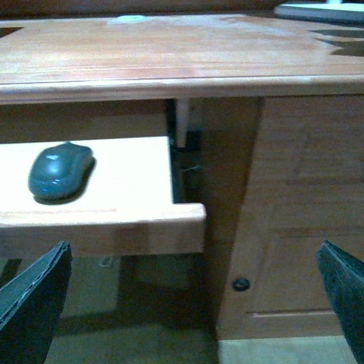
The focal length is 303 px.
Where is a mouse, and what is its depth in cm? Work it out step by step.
Pixel: (61, 170)
Opposite edges: (35, 159), (82, 183)
Apparent span = √((82 − 35)² + (183 − 159)²) = 53 px
Real span ≈ 5.4 cm
Distance = focal length × real span / apparent span = 303 × 5.4 / 53 = 30.9 cm
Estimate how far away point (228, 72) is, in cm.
37.3
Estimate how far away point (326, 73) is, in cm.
36.4
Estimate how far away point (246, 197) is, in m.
0.495
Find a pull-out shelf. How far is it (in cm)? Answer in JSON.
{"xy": [122, 220], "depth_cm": 25.5}
